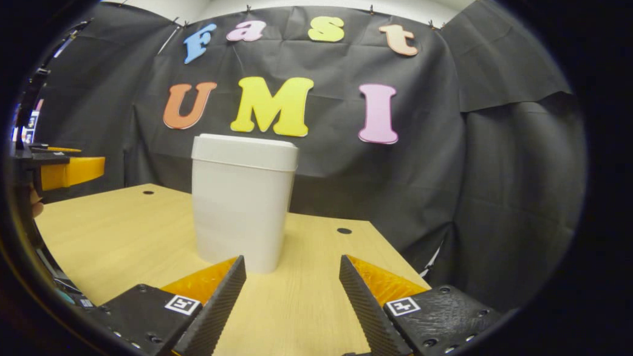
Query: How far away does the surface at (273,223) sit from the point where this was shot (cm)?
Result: Roughly 34.1 cm
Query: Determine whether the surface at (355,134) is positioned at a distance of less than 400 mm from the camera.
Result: No
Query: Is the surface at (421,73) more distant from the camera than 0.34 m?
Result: Yes
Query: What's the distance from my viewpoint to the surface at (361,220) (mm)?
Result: Roughly 822 mm
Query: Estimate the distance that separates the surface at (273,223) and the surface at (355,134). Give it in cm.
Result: Roughly 56.9 cm
